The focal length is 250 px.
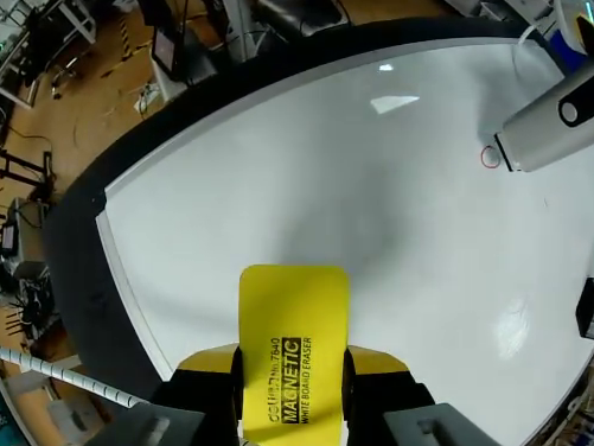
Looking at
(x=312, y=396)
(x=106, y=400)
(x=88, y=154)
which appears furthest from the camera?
(x=88, y=154)

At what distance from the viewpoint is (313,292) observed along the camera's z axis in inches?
3.88

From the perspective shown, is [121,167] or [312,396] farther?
[121,167]

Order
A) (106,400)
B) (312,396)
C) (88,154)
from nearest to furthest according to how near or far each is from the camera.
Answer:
(312,396)
(106,400)
(88,154)

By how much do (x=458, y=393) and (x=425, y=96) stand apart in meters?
0.295

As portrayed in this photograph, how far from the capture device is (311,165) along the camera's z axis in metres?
0.198

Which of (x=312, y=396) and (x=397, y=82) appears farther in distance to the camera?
(x=397, y=82)

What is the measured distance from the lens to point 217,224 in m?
0.193

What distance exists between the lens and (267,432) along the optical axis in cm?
8.1

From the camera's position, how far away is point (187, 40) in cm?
76.5

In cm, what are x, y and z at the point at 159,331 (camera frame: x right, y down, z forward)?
(-12.1, 9.4, 18.1)

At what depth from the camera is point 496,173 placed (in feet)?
0.633

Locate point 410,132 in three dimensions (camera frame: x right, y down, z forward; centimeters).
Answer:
(10.3, -8.4, 20.1)

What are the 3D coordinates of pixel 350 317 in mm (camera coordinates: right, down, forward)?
(41, 72, 179)

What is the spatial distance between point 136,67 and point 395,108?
5.736ft

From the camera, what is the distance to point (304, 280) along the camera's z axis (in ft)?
0.328

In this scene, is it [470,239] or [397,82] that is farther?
[397,82]

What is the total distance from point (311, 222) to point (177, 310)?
5.24 inches

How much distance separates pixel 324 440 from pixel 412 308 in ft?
0.425

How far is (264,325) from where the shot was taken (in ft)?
0.312

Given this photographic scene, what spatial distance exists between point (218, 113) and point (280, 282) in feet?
0.593

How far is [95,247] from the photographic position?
7.77 inches

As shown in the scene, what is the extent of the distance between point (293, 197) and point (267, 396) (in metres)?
0.143
